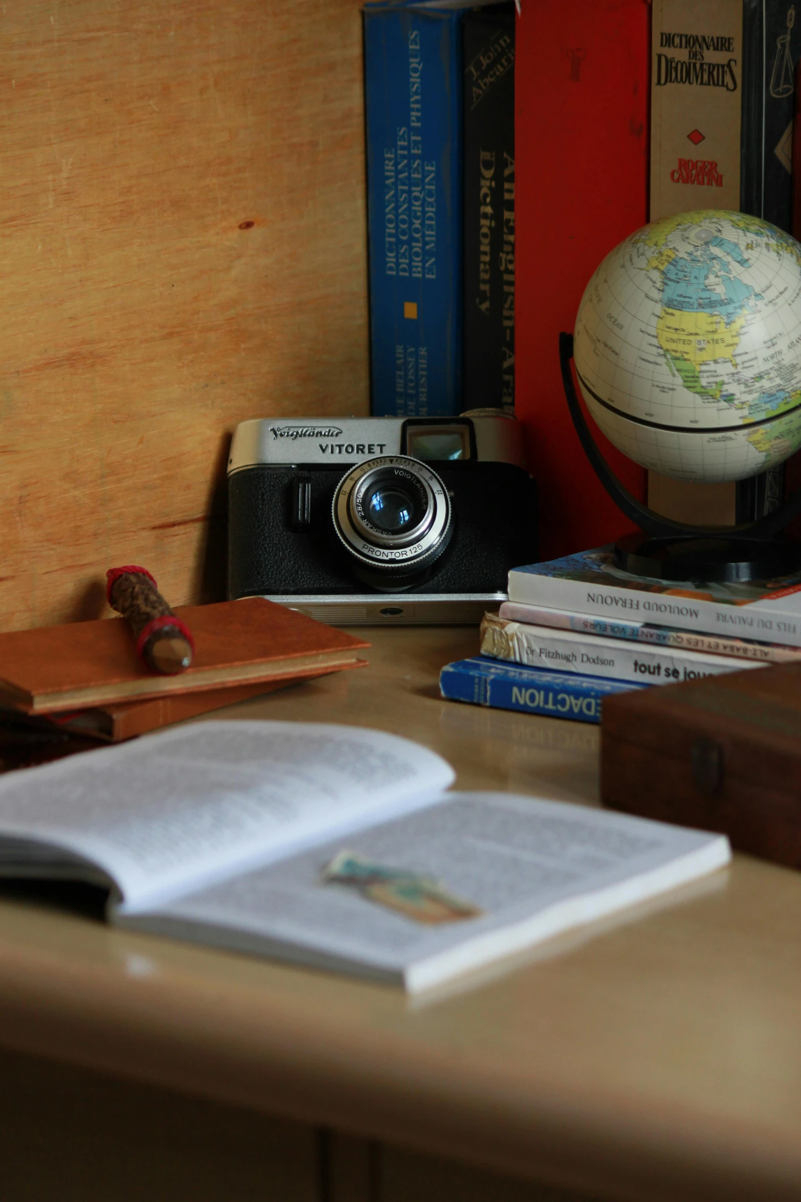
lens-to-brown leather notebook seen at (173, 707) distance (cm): 68.4
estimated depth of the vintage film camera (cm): 80.9
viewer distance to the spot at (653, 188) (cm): 80.5
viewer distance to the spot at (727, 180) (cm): 78.1
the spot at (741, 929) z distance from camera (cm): 53.2
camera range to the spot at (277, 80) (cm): 86.4
